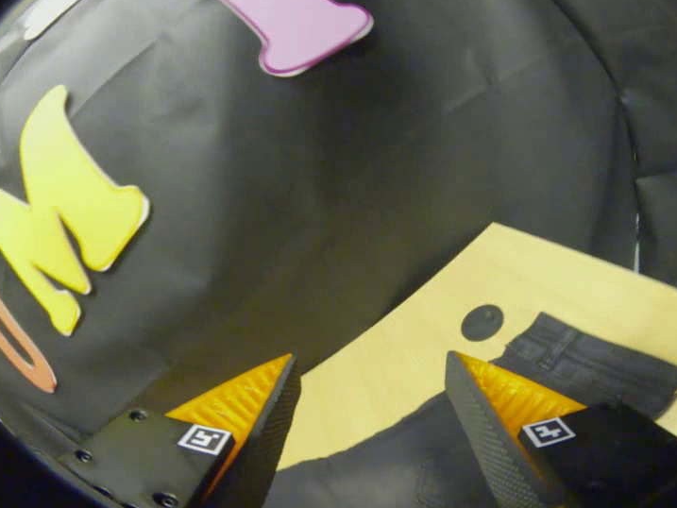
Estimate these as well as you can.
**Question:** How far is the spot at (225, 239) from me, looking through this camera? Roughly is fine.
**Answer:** 32 centimeters

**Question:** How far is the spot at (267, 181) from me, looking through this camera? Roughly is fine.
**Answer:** 30 centimeters

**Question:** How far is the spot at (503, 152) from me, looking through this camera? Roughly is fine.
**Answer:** 38 centimeters

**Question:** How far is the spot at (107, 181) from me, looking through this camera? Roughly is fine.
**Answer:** 27 centimeters

